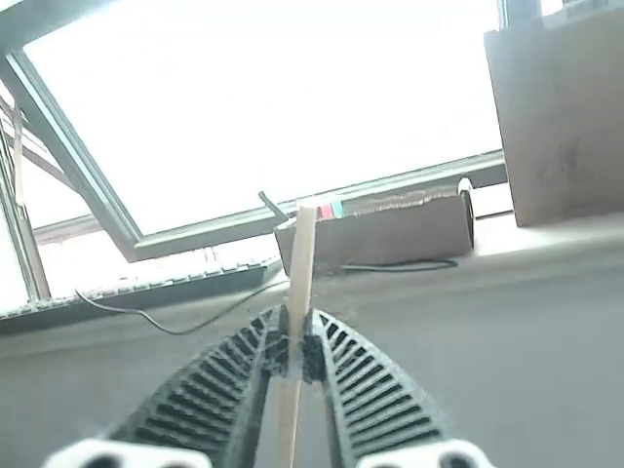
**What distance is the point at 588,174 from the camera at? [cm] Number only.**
39.7

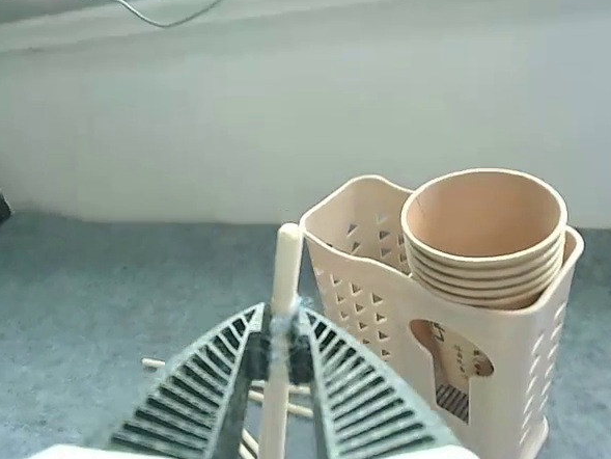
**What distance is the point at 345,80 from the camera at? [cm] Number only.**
46.6

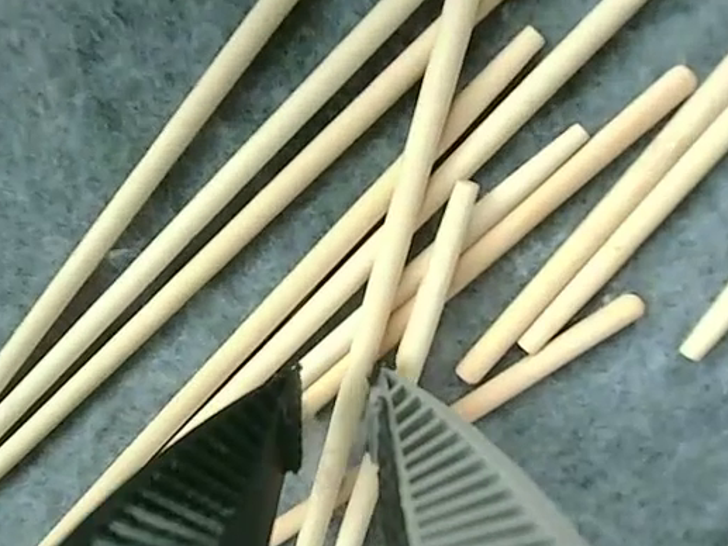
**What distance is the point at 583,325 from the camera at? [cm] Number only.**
12.9

